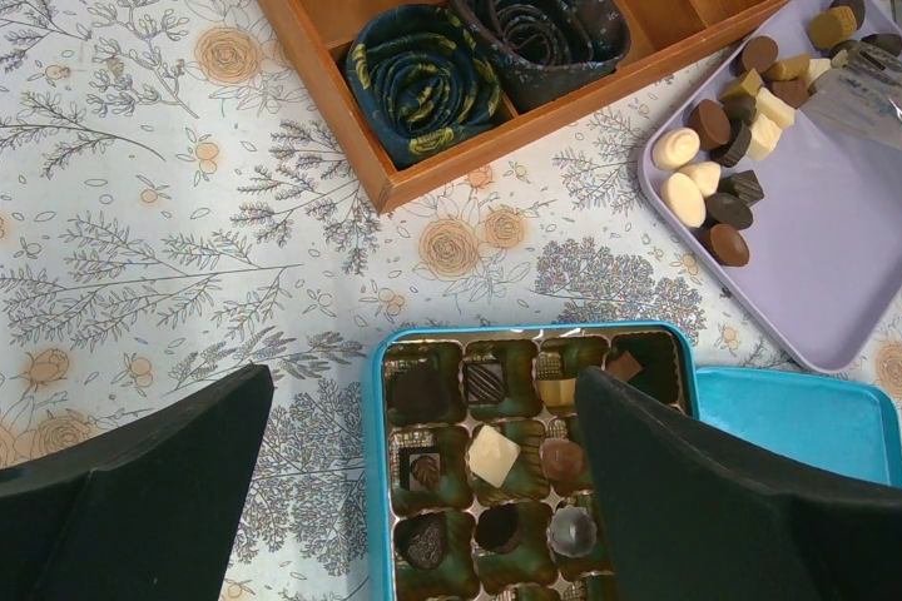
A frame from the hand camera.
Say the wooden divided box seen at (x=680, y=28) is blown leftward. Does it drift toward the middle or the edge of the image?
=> the middle
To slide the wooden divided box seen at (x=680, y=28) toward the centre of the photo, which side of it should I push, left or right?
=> right
